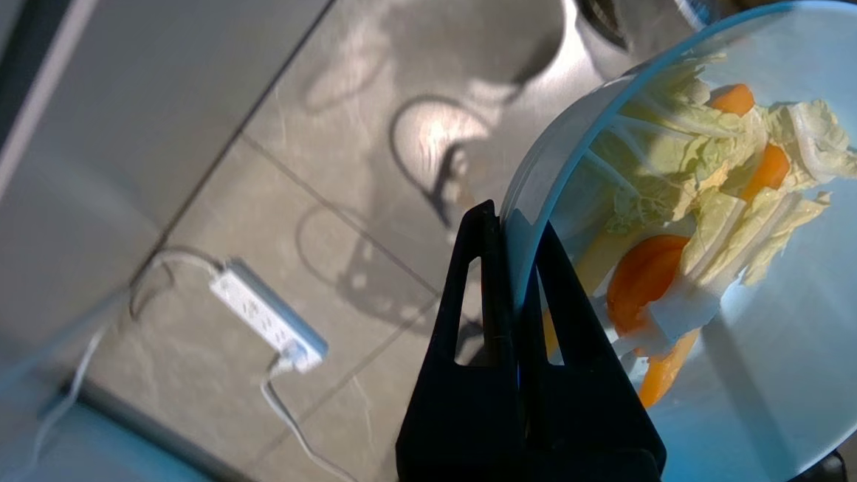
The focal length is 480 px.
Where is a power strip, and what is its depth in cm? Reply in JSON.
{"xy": [237, 285], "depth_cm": 74.4}
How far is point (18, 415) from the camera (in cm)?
70.0
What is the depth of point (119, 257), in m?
0.56
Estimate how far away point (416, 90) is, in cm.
62.2
